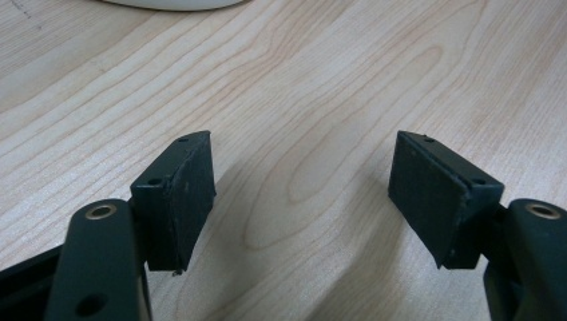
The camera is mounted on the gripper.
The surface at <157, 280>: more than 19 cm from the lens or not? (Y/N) N
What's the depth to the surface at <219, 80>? Approximately 12.8 cm
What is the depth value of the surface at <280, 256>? Approximately 9.6 cm
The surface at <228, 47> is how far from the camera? Approximately 13.6 cm
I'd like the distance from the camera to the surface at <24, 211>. Approximately 10.2 cm
